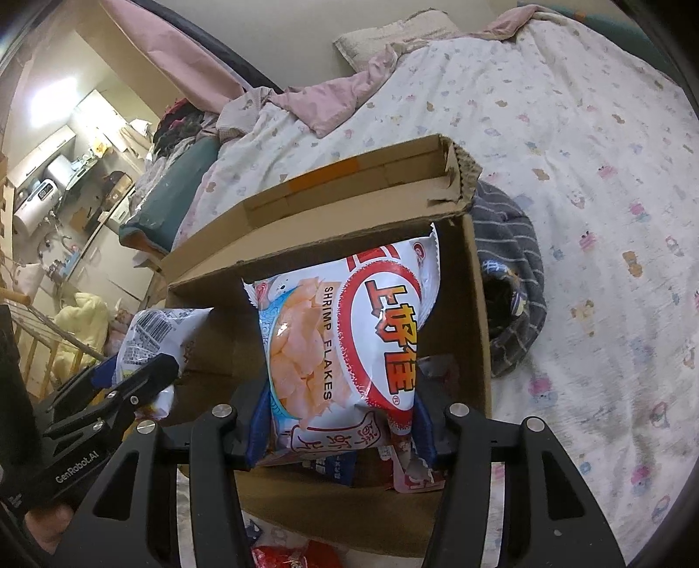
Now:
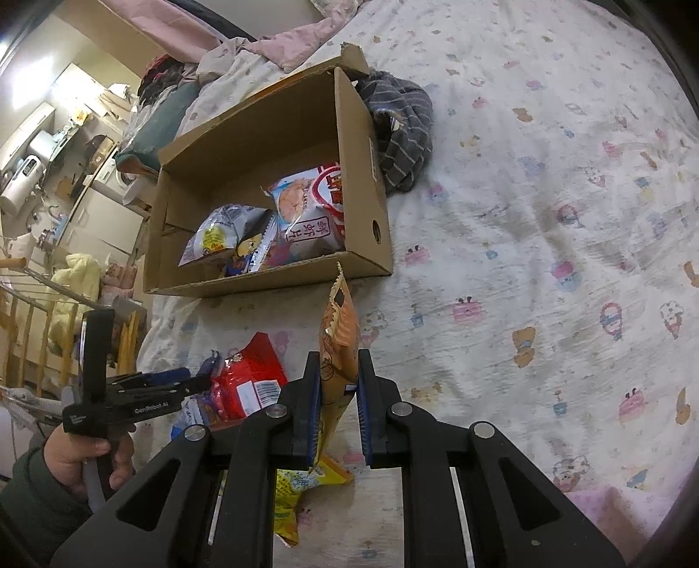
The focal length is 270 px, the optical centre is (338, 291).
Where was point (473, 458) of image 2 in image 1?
on the gripper
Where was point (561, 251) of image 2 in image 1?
[643, 454]
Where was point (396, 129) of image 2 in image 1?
[519, 313]
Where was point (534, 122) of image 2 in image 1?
[644, 279]
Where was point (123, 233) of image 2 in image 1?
[136, 279]
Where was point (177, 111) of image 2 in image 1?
[193, 174]
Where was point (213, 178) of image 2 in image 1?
[238, 306]
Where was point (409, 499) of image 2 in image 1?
on the gripper
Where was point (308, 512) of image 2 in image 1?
out of view
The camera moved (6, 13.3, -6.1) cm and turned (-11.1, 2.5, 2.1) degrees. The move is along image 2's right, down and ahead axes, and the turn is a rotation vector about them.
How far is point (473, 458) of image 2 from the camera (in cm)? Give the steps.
In image 1: it moves with the camera, so can't triangulate
Estimated depth ≈ 5.6 cm
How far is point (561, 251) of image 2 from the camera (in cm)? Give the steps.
In image 1: (643, 454)
Lens distortion: too large to triangulate
Estimated depth ≈ 15.6 cm
